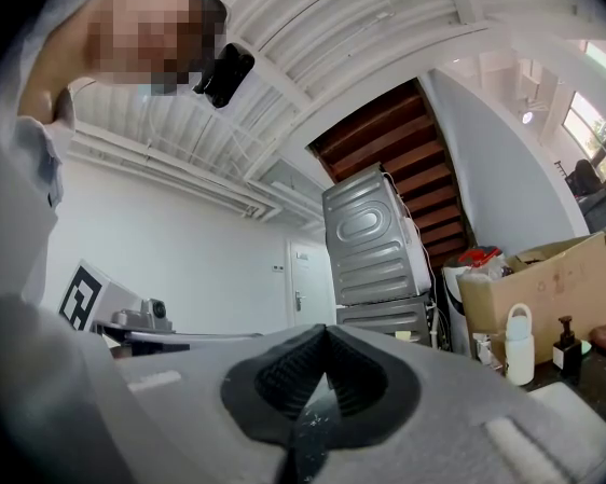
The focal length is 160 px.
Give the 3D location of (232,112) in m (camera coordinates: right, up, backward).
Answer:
(-0.727, 1.259, -1.320)

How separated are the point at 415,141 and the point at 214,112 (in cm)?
192.6

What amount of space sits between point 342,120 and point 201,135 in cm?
154.5

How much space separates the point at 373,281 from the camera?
2.653 feet

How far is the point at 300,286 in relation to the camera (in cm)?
273.6

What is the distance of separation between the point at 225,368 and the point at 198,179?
2.154 m

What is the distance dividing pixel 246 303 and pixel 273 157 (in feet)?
5.803

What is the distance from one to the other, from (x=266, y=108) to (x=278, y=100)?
0.455ft

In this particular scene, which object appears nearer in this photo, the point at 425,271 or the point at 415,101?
the point at 425,271

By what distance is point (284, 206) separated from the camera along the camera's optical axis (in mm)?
2452

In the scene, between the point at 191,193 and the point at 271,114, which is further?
the point at 191,193

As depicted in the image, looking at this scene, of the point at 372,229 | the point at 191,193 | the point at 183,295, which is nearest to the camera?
the point at 372,229

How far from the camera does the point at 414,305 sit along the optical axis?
0.633 meters

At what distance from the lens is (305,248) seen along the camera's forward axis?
315.6 cm

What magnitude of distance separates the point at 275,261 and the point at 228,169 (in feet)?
4.853

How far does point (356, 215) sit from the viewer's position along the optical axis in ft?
3.174

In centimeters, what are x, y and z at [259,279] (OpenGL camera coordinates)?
(-61.9, -52.8, -225.7)

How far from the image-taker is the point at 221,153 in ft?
5.763

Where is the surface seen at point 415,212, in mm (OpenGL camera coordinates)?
(1418, 376, -1760)

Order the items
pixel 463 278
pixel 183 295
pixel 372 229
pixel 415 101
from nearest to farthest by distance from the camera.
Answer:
1. pixel 463 278
2. pixel 372 229
3. pixel 415 101
4. pixel 183 295

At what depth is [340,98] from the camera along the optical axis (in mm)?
1075

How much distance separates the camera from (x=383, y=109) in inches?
46.51
